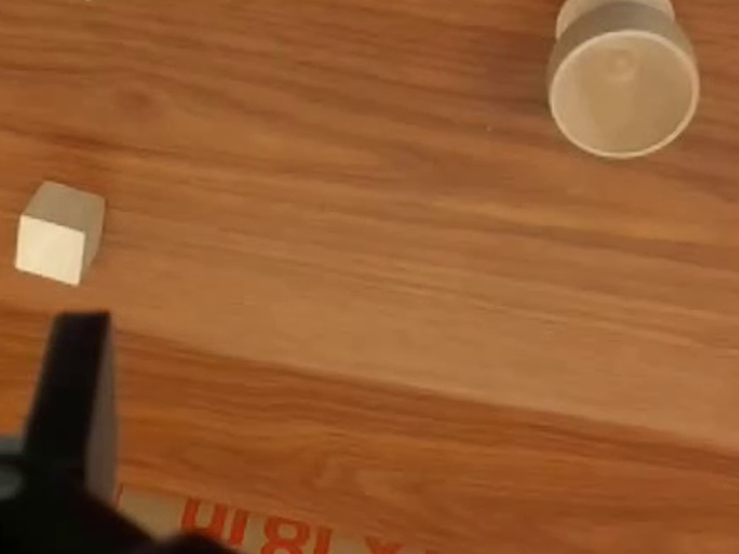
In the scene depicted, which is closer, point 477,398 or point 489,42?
point 489,42

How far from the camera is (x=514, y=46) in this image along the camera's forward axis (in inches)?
18.54

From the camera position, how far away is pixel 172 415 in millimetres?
606

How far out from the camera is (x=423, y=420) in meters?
0.583

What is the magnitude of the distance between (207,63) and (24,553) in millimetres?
407

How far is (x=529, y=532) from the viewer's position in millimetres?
612

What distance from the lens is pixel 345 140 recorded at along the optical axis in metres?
0.504

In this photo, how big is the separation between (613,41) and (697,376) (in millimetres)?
193

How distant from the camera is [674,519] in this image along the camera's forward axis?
1.943 feet

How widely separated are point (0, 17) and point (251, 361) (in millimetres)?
195

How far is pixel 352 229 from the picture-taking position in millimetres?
528

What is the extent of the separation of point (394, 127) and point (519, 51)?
59 mm

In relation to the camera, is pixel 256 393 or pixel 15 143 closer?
pixel 15 143

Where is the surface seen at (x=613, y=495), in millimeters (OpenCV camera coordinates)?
(111, 100, 590)

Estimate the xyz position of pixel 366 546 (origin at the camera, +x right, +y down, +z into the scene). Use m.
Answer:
(-0.003, 0.135, 0.633)

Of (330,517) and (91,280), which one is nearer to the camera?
(91,280)

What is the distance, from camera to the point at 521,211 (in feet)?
1.678

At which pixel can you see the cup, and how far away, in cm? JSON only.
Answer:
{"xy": [625, 93], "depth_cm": 41.2}
